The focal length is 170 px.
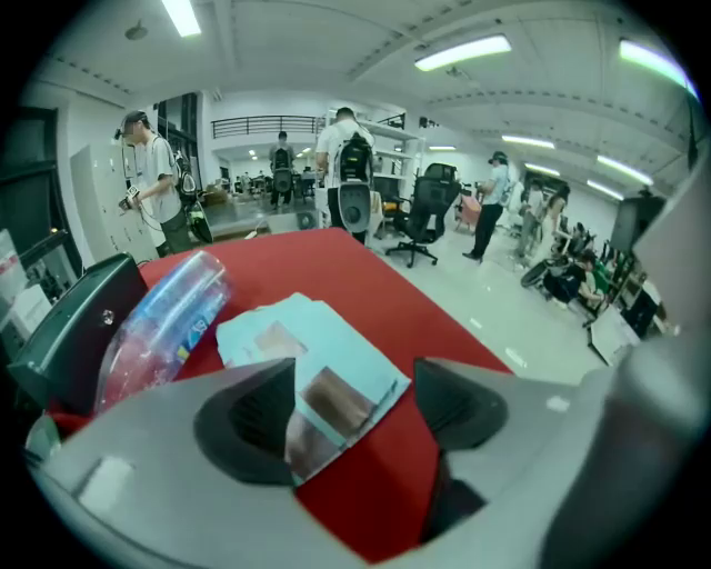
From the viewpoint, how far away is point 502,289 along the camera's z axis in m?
1.633

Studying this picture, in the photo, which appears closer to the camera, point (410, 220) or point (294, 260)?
point (294, 260)

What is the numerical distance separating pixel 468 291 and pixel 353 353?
6.150ft

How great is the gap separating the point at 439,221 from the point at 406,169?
241.6 centimetres

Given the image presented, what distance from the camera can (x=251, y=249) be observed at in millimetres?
316

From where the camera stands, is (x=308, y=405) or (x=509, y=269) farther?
(x=509, y=269)

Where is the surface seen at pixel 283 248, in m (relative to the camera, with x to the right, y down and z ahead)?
(-0.147, -0.057, 0.324)

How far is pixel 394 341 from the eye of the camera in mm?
153

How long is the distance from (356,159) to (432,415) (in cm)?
160.9

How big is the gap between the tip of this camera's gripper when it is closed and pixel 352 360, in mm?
21

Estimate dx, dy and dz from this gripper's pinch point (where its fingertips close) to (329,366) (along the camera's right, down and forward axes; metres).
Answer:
(-0.028, 0.016, 0.009)

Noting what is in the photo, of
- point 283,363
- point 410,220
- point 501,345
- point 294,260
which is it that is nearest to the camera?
point 283,363

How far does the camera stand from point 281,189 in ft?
9.304

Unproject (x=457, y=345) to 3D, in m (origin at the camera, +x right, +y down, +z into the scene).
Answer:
(0.104, 0.071, 0.149)

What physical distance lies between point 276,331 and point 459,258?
269.5 centimetres

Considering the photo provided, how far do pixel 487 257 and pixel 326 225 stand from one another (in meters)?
2.763

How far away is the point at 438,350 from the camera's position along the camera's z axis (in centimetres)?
14.4

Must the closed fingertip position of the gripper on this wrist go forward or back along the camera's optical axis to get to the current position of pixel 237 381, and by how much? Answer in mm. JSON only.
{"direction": "back", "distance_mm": 62}

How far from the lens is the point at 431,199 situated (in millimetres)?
1490

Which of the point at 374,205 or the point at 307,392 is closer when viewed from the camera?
the point at 307,392

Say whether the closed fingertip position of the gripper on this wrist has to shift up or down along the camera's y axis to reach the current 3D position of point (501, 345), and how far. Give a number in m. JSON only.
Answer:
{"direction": "down", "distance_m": 0.482}

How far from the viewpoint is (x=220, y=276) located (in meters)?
0.142

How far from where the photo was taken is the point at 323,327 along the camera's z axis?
14.7cm

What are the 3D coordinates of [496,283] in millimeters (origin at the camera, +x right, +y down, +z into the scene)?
(1751, 96, 1728)

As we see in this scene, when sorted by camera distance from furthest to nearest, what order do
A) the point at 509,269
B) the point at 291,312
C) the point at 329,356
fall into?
1. the point at 509,269
2. the point at 291,312
3. the point at 329,356

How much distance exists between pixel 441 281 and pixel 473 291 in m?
0.375

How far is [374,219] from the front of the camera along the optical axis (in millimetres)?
2092
